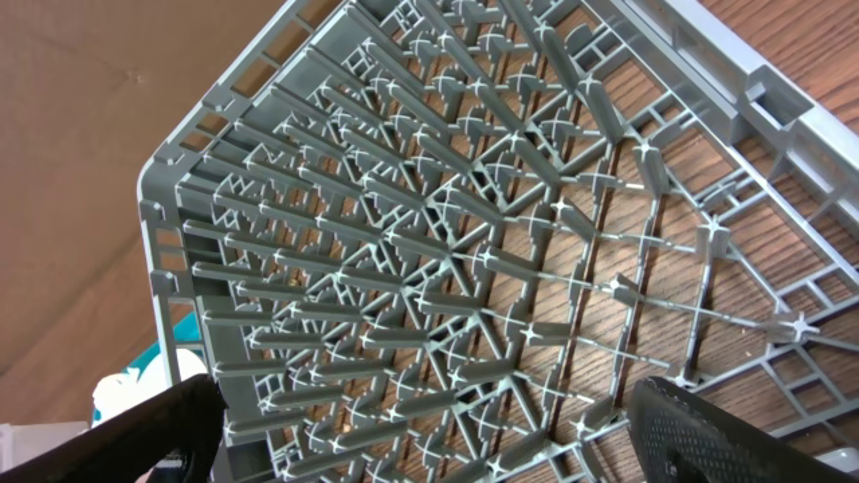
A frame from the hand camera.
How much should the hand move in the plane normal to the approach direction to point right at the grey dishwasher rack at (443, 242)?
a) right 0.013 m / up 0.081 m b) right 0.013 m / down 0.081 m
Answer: b) right 0.013 m / down 0.081 m
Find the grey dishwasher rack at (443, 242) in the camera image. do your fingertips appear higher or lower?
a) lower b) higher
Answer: a) lower
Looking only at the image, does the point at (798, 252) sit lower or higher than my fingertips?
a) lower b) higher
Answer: b) higher
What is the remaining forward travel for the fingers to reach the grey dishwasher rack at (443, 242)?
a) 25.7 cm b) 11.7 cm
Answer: a) 25.7 cm
